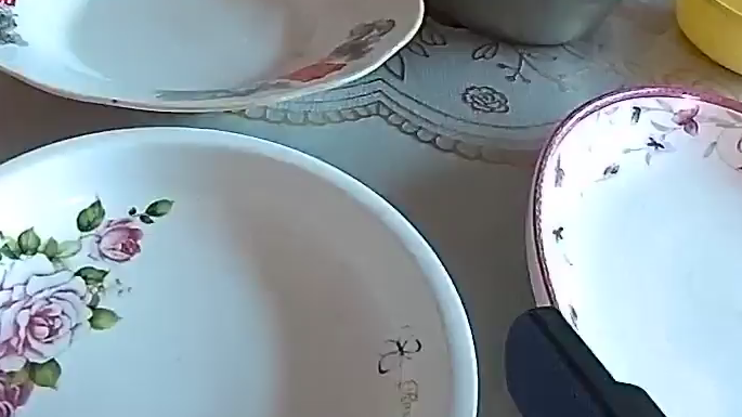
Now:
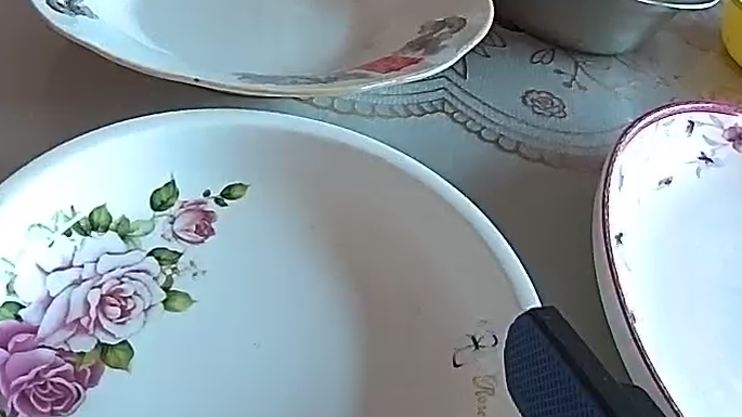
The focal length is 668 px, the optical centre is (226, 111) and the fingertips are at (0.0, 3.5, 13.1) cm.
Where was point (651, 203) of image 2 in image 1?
[595, 194]
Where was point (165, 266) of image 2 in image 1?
[91, 285]
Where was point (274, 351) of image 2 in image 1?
[197, 364]
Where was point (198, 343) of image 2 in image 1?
[123, 359]
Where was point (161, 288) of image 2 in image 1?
[88, 307]
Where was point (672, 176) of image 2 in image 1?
[618, 164]
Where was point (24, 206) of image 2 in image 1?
out of view
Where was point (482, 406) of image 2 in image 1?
[406, 412]
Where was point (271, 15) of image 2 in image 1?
[202, 30]
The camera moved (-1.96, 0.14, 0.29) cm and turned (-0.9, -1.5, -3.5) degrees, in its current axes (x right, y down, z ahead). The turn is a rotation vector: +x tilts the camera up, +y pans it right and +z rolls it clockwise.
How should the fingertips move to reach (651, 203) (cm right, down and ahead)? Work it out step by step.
Match in image 1: (595, 194)
Lens distortion: too large to triangulate
Estimated depth ~ 21.0 cm
Right of the camera ~ 15.8 cm
Down from the camera ~ 3.4 cm
Offset = (right, down, depth) - fingertips = (15.8, 3.4, 21.0) - (0.0, 3.5, 13.1) = (15.8, -0.1, 7.9) cm
Between the fingers? no
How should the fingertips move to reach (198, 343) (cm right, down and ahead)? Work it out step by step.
Match in image 1: (123, 359)
Lens distortion: too large to triangulate
Estimated depth ~ 16.4 cm
Right of the camera ~ -0.7 cm
Down from the camera ~ 6.0 cm
Offset = (right, down, depth) - fingertips = (-0.7, 6.0, 16.4) - (0.0, 3.5, 13.1) = (-0.7, 2.5, 3.3) cm
Between the fingers? no
